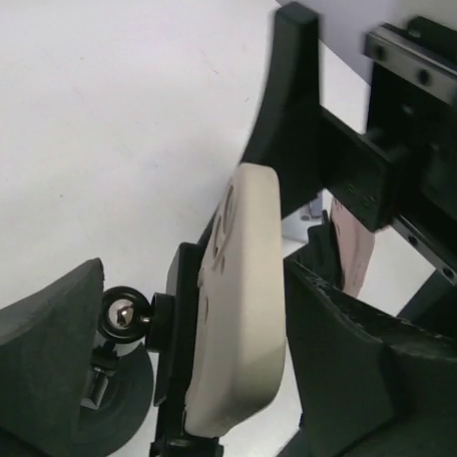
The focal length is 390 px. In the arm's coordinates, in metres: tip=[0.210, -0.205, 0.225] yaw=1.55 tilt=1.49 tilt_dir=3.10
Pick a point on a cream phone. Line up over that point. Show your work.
Cream phone: at (245, 297)
Spot straight below the gripper: (165, 306)
Offset right in the picture ≈ 0.002 m
Offset up in the picture ≈ -0.029 m, after correcting for the viewing angle (in raw pixels, the point is above the landing spot)
Picture right, in the arm's axes = (cos(yaw), sin(yaw)) = (cos(1.55), sin(1.55)) = (0.021, 1.000)
Picture up, in the arm's axes = (-sin(yaw), cos(yaw)) = (-1.000, 0.021)
Move = offset right × picture right + offset up × picture up = 0.002 × (0.021, 1.000) + (-0.029) × (-1.000, 0.021) = (0.029, 0.001) m
Goal = tip + move = (0.210, -0.205) + (0.029, 0.001) = (0.239, -0.204) m
Distance to move = √(0.029² + 0.001²) = 0.029 m
Lined up already (within 0.02 m)? 0.029 ≥ 0.02, so no
